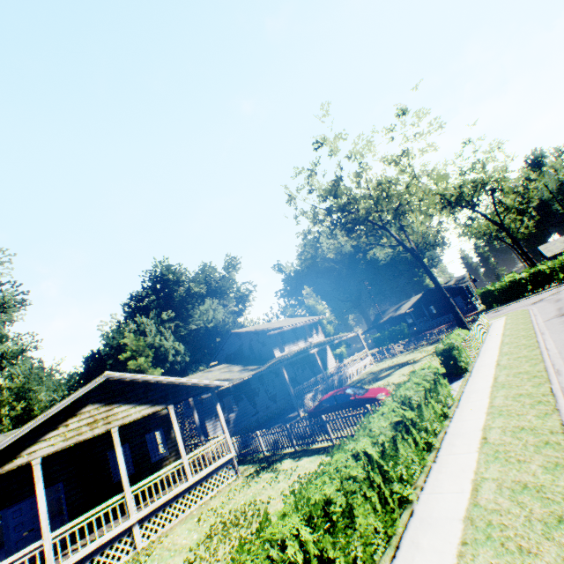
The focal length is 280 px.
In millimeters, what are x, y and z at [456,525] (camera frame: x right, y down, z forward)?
(3399, 4759, 5508)

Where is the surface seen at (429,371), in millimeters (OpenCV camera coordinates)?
(6044, 3663, 11547)

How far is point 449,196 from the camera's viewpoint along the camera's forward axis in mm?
53375

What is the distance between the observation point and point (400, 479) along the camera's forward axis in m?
7.03

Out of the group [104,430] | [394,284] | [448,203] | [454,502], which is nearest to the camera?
[454,502]

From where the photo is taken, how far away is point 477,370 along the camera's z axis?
14664 millimetres

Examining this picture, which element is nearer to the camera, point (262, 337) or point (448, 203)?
point (262, 337)

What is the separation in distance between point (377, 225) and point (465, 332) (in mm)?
14313

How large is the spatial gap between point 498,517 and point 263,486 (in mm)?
8975

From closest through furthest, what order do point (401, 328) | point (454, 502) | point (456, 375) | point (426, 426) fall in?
1. point (454, 502)
2. point (426, 426)
3. point (456, 375)
4. point (401, 328)

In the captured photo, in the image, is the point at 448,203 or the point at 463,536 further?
the point at 448,203

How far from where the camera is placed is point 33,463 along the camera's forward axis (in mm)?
9781

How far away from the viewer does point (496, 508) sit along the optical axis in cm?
551

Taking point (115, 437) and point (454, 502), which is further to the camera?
point (115, 437)

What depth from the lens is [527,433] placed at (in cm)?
749

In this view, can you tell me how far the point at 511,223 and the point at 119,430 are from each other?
83.1 meters

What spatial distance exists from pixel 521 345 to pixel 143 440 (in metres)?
22.3

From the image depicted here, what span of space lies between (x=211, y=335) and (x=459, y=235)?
201 feet

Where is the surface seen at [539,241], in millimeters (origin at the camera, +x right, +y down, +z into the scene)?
(68726, -10926, 75188)

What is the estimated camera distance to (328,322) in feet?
219

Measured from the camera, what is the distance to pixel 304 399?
2361cm

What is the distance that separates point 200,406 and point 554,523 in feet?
71.4

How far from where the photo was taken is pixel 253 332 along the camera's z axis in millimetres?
32594
